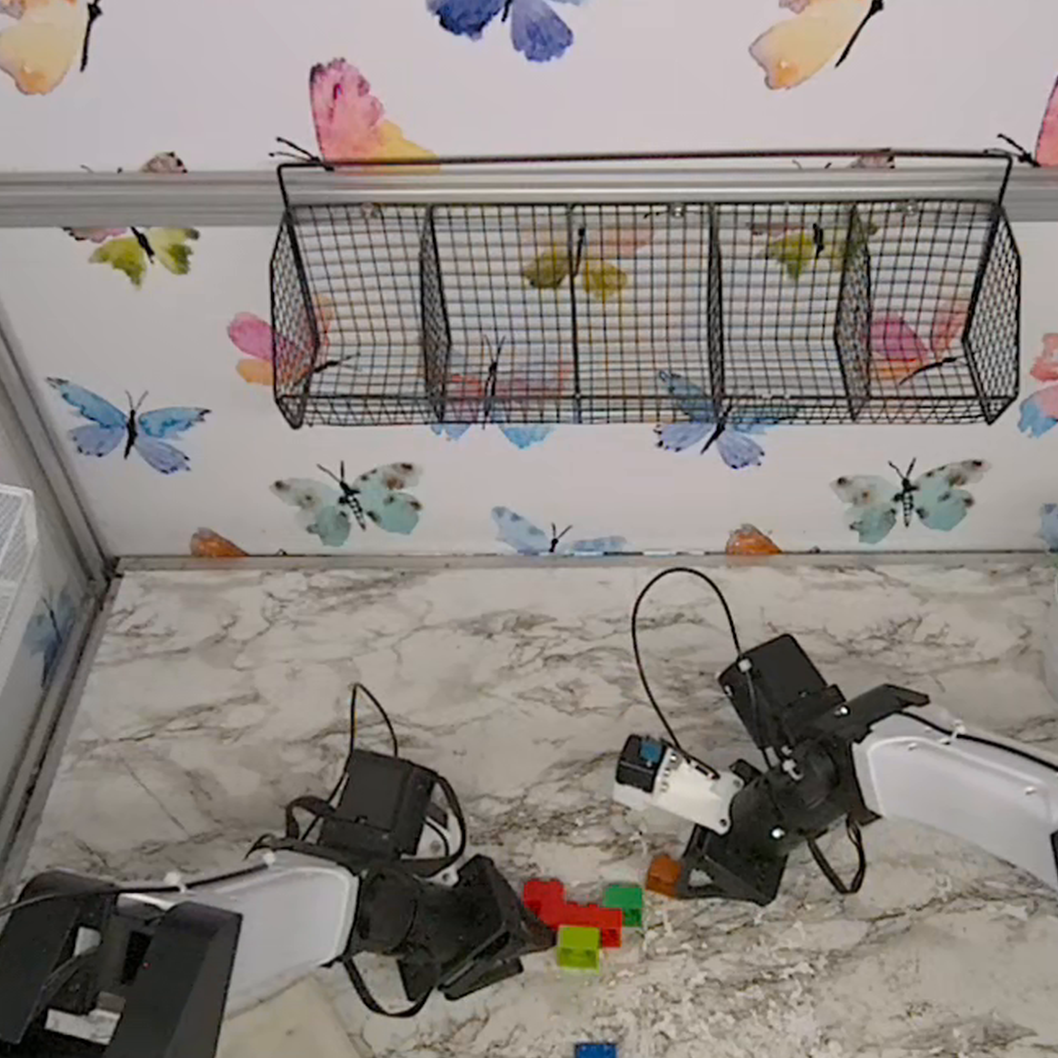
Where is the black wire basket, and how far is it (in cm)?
(485, 284), 99.2 cm
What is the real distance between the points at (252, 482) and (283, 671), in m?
0.20
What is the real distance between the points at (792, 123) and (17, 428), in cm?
72.1
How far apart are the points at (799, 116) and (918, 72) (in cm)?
9.1
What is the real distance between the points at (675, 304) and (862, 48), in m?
0.23
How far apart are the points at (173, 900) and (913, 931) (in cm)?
61.9
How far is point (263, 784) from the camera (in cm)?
107.0
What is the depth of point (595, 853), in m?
1.03
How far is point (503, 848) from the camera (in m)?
1.03
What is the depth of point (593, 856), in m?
1.02
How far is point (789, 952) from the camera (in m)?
0.97
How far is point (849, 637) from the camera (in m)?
1.18
